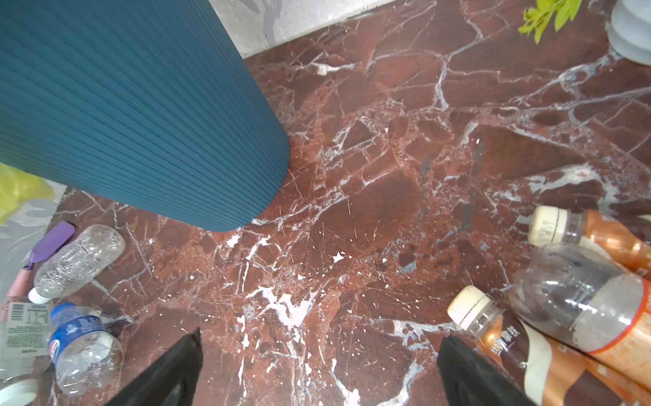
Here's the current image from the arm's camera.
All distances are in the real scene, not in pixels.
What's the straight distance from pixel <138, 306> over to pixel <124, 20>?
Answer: About 36.3 cm, straight-line.
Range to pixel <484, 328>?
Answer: Estimated at 18.7 cm.
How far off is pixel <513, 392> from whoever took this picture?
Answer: That's 6.7 cm.
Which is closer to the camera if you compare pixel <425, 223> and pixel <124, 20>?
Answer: Pixel <124, 20>.
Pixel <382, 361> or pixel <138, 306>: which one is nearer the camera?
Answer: Should be pixel <382, 361>.
